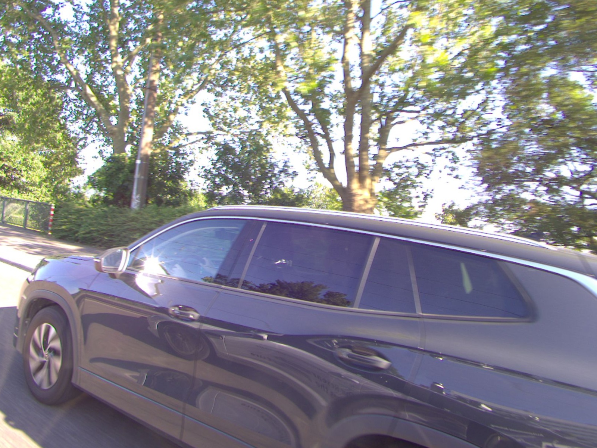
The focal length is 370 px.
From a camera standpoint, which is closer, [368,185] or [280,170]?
[368,185]

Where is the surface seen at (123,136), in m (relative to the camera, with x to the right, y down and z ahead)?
(-7.32, -3.51, 15.42)

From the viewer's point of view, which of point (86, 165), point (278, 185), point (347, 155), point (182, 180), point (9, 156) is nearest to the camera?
point (347, 155)

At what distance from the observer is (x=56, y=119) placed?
20.4 metres

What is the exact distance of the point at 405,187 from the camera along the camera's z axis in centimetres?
1351

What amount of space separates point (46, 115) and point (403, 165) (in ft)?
58.2

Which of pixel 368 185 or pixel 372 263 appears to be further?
pixel 368 185

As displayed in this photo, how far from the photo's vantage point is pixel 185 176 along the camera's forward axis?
1665cm

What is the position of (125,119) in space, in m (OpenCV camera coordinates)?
(-7.25, -4.21, 15.48)

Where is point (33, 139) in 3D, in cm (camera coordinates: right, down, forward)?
(-1416, -433, 1969)

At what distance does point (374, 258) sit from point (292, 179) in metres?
12.9

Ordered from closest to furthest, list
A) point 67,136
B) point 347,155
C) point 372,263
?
point 372,263
point 347,155
point 67,136

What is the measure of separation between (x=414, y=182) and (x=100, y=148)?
19761mm

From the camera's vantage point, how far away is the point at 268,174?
531 inches

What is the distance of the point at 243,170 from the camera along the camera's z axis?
42.0 feet

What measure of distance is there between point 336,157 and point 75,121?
57.3 feet

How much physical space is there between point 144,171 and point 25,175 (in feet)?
125

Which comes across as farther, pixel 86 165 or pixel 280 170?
pixel 86 165

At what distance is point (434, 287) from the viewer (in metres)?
2.12

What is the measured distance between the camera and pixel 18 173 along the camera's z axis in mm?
46245

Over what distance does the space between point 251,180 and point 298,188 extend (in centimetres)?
212

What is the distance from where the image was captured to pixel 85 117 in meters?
22.1

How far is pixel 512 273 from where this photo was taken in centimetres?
155
